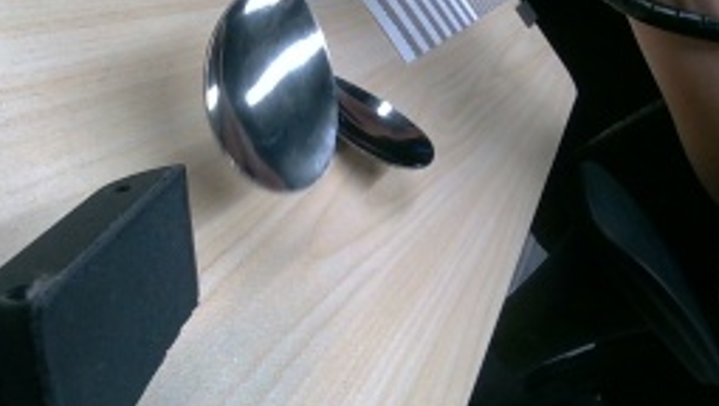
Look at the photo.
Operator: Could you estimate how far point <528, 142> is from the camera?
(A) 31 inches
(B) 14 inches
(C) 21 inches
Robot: B
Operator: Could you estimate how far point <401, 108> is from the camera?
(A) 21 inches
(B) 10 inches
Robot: B
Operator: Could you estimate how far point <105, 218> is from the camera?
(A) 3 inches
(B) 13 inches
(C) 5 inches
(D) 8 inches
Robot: A
